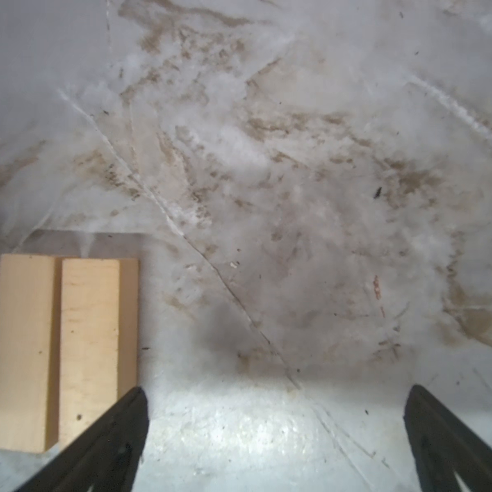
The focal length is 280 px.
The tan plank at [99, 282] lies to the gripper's left.
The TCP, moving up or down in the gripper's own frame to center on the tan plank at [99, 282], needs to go 0.025 m up.
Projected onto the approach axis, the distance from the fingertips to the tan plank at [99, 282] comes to 0.032 m.
